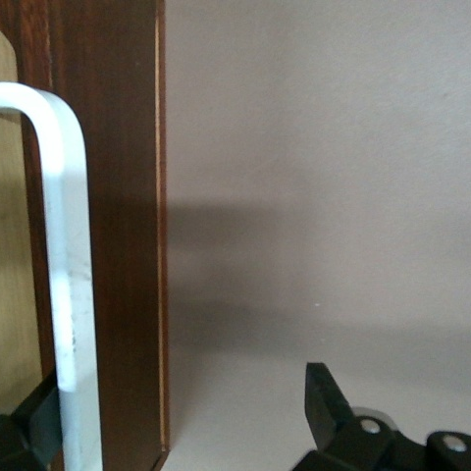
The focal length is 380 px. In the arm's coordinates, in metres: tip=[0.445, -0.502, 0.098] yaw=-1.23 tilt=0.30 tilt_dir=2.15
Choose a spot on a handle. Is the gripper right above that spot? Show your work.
Handle: pixel (54, 120)
Going straight down, the gripper lands at: (248, 303)
Offset right in the image ≈ -0.022 m
Offset up in the image ≈ 0.104 m
Image right, in the arm's axes = (cos(yaw), sin(yaw)) = (cos(-1.23), sin(-1.23)) = (0.334, -0.942)
Image up, in the arm's axes = (-sin(yaw), cos(yaw)) = (0.942, 0.334)
Move = offset right × image right + offset up × image up = -0.022 × (0.334, -0.942) + 0.104 × (0.942, 0.334) = (0.091, 0.055) m
Target = tip + move = (0.445, -0.502) + (0.091, 0.055) = (0.536, -0.447) m
Distance to move = √(0.091² + 0.055²) = 0.106 m
Lined up (within 0.02 m)? 0.106 ≥ 0.02, so no
